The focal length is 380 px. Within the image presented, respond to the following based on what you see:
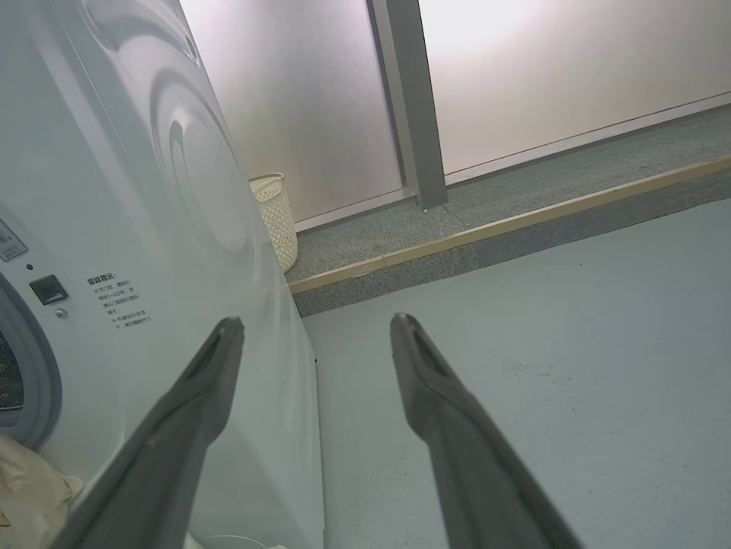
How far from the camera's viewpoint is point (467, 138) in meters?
1.286

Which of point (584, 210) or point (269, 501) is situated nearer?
point (269, 501)

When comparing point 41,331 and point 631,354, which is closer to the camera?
point 41,331

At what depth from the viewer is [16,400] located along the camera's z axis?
34.2 centimetres

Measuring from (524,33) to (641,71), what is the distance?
0.424 m

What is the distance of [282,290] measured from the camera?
713 millimetres

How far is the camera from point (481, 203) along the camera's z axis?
3.758 feet

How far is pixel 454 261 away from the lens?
1055 millimetres

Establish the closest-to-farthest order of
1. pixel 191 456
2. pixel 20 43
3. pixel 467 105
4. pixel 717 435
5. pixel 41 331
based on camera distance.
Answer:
pixel 191 456, pixel 20 43, pixel 41 331, pixel 717 435, pixel 467 105

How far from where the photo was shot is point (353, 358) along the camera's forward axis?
878 mm

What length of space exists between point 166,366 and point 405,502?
434mm

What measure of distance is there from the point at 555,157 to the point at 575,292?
1.970ft

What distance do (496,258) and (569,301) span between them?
23.7 centimetres

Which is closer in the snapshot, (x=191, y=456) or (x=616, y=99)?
(x=191, y=456)

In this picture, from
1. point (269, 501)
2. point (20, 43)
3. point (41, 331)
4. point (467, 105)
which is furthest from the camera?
point (467, 105)

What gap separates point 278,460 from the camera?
41.5 cm

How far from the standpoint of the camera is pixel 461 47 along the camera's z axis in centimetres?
116.0

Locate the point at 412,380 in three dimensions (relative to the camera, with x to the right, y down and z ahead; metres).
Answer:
(0.011, 0.026, 0.096)

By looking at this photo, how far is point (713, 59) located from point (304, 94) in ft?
4.350

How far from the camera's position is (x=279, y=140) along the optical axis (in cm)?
121.0

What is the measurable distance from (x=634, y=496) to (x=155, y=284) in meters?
0.625

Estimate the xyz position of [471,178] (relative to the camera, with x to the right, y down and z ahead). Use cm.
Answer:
(34.1, -31.1, 127.9)

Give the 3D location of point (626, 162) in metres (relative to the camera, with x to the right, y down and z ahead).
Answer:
(0.730, -0.315, 1.138)
